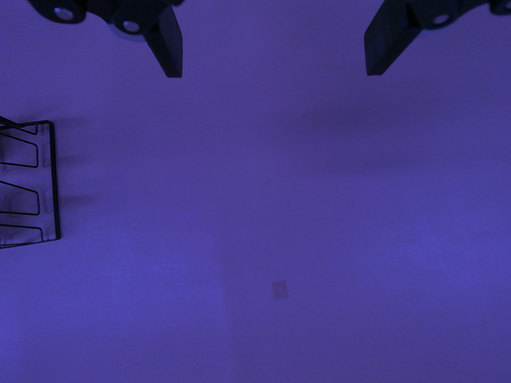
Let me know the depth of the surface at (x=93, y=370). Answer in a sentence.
The estimated depth of the surface at (x=93, y=370) from the camera is 20.7in.
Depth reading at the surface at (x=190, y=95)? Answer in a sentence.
The camera is separated from the surface at (x=190, y=95) by 23.4in.
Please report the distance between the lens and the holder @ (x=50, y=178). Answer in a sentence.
The holder @ (x=50, y=178) is at a depth of 22.5in.
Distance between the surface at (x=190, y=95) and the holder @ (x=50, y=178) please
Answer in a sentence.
The distance of the surface at (x=190, y=95) from the holder @ (x=50, y=178) is about 11.9in.
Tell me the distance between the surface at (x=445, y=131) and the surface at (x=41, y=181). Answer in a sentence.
Measured in 3D, the distance from the surface at (x=445, y=131) to the surface at (x=41, y=181) is 30.3in.
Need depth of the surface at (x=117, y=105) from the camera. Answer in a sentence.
The surface at (x=117, y=105) appears at a camera distance of 23.3in.
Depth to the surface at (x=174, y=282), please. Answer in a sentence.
The range from the camera to the surface at (x=174, y=282) is 21.6in.
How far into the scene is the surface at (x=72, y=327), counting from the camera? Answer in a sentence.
The surface at (x=72, y=327) sits 21.1in from the camera.
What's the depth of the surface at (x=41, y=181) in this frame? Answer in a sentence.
Relative to the camera, the surface at (x=41, y=181) sits at a depth of 22.5in.
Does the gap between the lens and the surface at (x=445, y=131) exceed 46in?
no
